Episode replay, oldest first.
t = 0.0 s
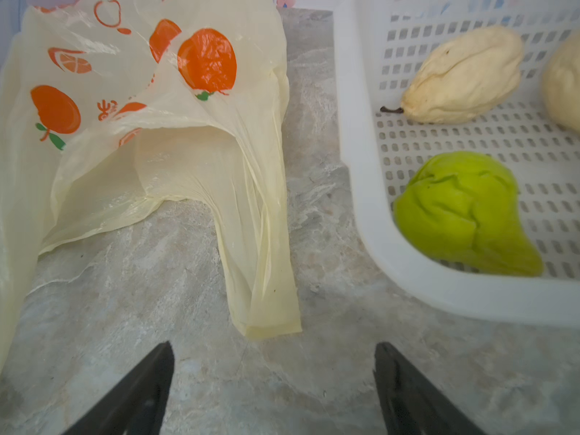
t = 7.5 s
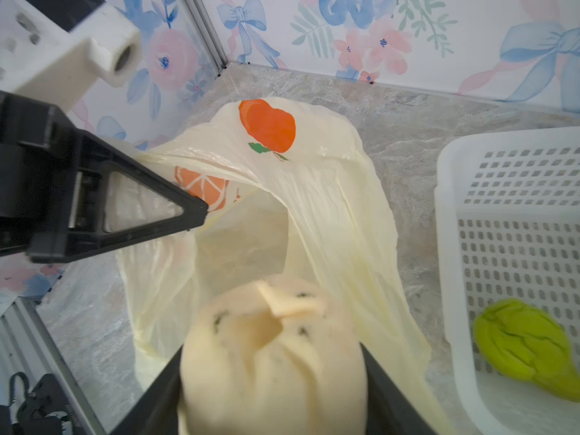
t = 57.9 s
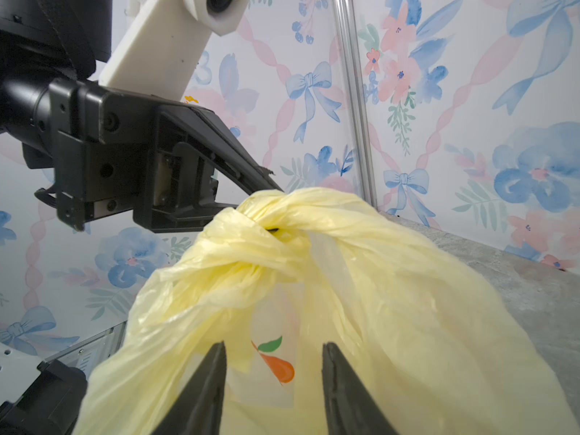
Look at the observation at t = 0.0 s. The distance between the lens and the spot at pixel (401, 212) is 17cm.
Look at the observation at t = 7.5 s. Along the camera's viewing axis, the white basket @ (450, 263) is 24cm out.
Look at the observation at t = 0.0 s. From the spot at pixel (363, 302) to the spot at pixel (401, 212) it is 7cm.
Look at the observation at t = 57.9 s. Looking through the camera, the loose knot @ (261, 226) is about 11cm away.
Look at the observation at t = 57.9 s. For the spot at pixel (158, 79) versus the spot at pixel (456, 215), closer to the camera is the spot at pixel (158, 79).
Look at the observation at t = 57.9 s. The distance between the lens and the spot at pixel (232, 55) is 54cm.
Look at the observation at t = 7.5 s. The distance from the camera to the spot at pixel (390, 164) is 42cm.
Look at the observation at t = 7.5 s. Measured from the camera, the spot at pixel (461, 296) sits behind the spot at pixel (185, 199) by 7cm.
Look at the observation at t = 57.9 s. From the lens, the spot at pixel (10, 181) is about 43cm away.
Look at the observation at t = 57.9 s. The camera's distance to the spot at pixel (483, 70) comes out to 44cm.
